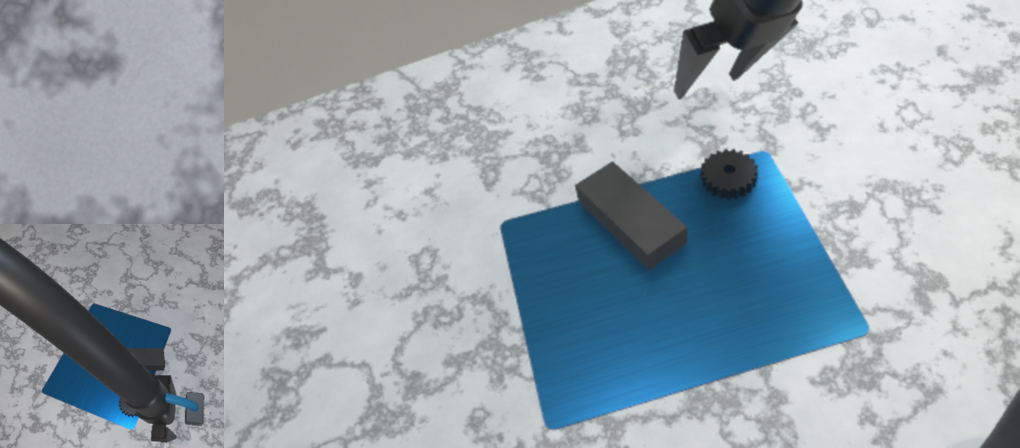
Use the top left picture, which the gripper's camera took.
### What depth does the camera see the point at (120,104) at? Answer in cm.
15.5 centimeters

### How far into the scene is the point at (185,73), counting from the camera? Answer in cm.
15.2 centimeters

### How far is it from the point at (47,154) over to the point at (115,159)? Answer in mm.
13 millimeters

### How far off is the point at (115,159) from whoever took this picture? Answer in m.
0.154 meters

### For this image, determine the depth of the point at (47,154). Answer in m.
0.157 meters

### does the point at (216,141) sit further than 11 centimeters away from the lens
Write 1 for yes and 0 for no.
1

